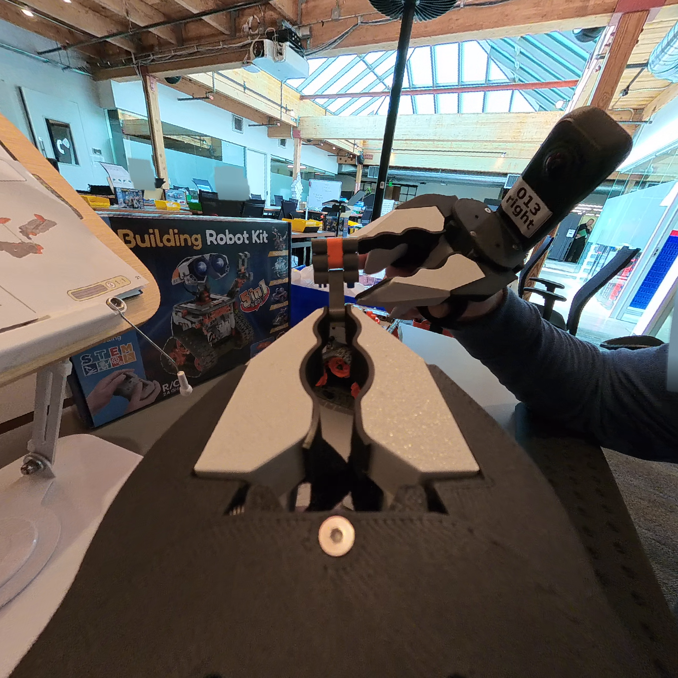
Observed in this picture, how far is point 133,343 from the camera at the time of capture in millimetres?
327

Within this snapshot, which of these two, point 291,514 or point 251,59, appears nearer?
point 291,514

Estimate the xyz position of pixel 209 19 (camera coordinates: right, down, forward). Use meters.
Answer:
(-1.758, -4.355, 3.875)

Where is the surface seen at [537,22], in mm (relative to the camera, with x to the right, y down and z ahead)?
(2033, -3235, 2907)

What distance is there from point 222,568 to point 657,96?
7298mm

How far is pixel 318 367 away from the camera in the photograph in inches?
4.24

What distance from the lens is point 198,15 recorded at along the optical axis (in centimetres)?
371.7

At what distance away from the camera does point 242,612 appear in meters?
0.041

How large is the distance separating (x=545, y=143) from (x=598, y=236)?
6533 millimetres

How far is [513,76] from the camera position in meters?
4.636

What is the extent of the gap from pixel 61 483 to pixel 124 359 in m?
0.126

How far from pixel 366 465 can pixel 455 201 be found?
0.239 metres

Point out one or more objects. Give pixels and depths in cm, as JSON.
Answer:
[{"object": "dark blue sleeve", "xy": [572, 385], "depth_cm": 33.2}]

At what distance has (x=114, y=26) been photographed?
14.489 feet

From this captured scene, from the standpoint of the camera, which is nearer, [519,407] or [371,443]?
[371,443]

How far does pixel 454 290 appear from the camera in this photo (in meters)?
0.194

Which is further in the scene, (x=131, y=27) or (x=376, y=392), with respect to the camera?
(x=131, y=27)

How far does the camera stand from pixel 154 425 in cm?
33.9
